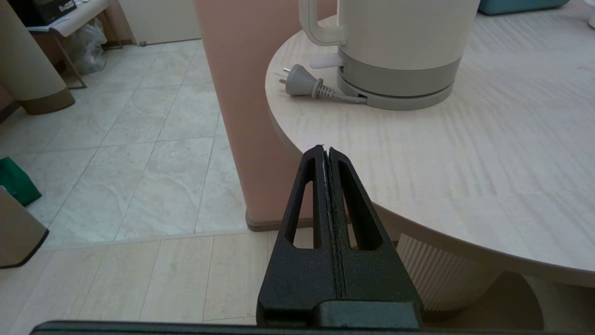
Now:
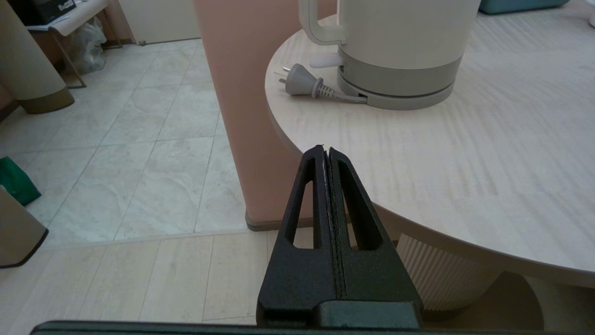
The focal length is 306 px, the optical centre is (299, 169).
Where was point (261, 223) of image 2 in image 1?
[261, 223]
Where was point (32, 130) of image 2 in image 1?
[33, 130]
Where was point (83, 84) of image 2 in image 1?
[84, 85]
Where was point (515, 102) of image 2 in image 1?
[514, 102]
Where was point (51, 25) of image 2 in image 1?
[51, 26]
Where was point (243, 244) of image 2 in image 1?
[243, 245]
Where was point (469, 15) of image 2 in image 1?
[468, 16]
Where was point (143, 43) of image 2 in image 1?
[144, 44]
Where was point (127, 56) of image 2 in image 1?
[127, 57]
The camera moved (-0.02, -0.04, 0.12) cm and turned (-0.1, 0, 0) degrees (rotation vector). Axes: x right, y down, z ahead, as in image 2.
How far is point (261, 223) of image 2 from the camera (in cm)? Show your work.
In image 1: (261, 223)
Lens distortion: small
Corrected for the turn = (261, 223) rotated by (0.1, 0, 0) degrees = (261, 222)
Parallax in y = 222 - 223 = -1 px, too small to triangulate
Depth: about 109.2 cm
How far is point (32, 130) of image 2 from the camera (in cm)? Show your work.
In image 1: (33, 130)
Lens distortion: small
Corrected for the turn = (33, 130) rotated by (0.1, 0, 0) degrees = (33, 129)
Parallax in x = 33 - 32 = 1 px, too small to triangulate
Depth: about 163.8 cm
